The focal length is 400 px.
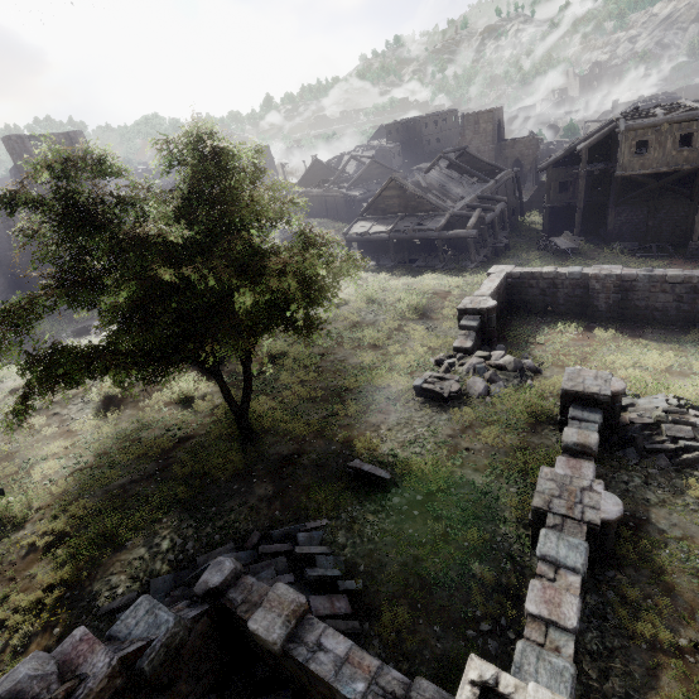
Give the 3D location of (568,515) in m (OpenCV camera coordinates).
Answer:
(4.56, 3.43, 8.46)

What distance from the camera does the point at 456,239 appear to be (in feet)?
101

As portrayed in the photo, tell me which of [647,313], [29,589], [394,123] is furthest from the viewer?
[394,123]

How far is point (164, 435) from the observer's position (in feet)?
48.4

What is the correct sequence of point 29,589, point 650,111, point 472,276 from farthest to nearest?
point 650,111 > point 472,276 > point 29,589

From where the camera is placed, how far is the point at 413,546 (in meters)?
9.91

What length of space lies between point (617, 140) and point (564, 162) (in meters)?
6.10

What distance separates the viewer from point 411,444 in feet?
42.9

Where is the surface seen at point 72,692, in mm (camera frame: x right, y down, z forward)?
(-3262, 4029, 5060)

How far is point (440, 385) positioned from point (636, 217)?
2626cm

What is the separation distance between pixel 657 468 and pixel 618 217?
2655 cm

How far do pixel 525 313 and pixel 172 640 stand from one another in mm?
20707

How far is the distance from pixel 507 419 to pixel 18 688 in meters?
12.8

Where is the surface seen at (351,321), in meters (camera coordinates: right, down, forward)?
(0.13, -1.58, 21.83)

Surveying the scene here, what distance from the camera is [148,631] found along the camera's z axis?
6.04m

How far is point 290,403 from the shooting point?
16037mm

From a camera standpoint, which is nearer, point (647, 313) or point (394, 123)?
point (647, 313)

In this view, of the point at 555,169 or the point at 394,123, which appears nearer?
the point at 555,169

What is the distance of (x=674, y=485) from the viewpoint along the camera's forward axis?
34.7 feet

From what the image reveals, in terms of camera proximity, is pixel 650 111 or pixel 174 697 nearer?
pixel 174 697

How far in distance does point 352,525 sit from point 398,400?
5692 mm

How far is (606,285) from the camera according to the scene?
18.9 m

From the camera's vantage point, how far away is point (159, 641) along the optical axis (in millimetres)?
5910
